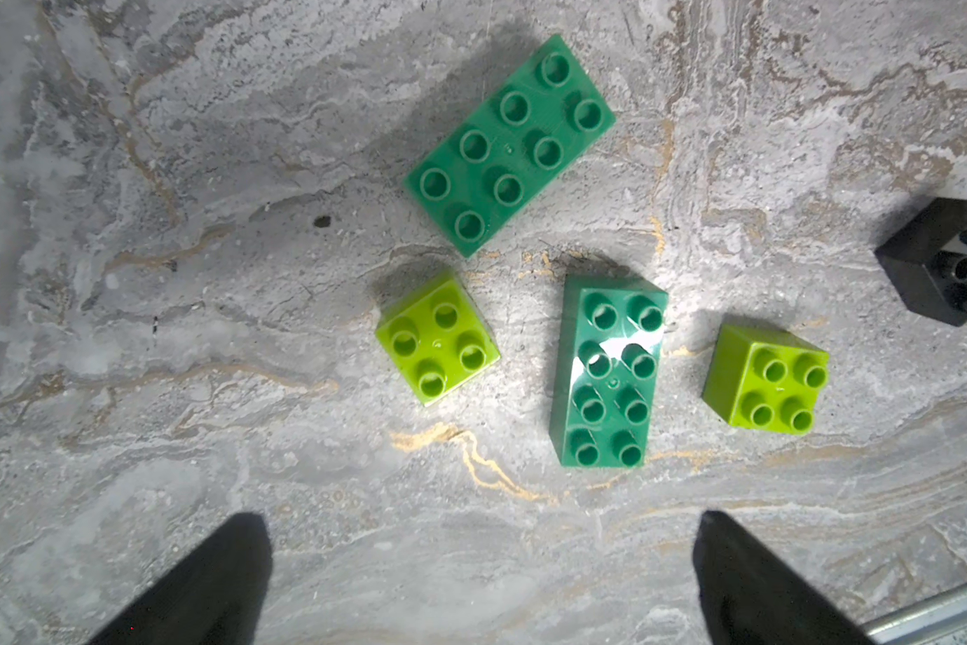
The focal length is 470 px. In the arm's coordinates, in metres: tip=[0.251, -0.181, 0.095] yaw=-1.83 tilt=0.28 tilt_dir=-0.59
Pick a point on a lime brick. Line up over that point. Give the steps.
Lime brick: at (434, 336)
Spot straight below the gripper: (462, 375)
Offset right in the image ≈ -0.010 m
Offset up in the image ≈ 0.020 m
Image right, in the arm's axes = (cos(yaw), sin(yaw)) = (cos(-1.83), sin(-1.83)) = (-0.256, -0.967)
Image up, in the arm's axes = (-sin(yaw), cos(yaw)) = (0.967, -0.256)
Move = offset right × image right + offset up × image up = -0.010 × (-0.256, -0.967) + 0.020 × (0.967, -0.256) = (0.022, 0.005) m
New position = tip + move = (0.251, -0.181) + (0.022, 0.005) = (0.273, -0.176) m
Distance to move = √(0.022² + 0.005²) = 0.023 m
Lined up before moving (within 0.02 m)? 0.023 ≥ 0.02, so no
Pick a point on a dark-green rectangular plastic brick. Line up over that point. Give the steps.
Dark-green rectangular plastic brick: at (542, 120)
Spot straight below the gripper: (462, 375)
Offset right in the image ≈ 0.024 m
Offset up in the image ≈ 0.084 m
Image right, in the arm's axes = (cos(yaw), sin(yaw)) = (cos(-1.83), sin(-1.83)) = (-0.256, -0.967)
Image up, in the arm's axes = (-sin(yaw), cos(yaw)) = (0.967, -0.256)
Move = offset right × image right + offset up × image up = 0.024 × (-0.256, -0.967) + 0.084 × (0.967, -0.256) = (0.075, -0.045) m
New position = tip + move = (0.251, -0.181) + (0.075, -0.045) = (0.326, -0.226) m
Distance to move = √(0.075² + (-0.045)²) = 0.087 m
Lined up before moving (within 0.02 m)? 0.087 ≥ 0.02, so no
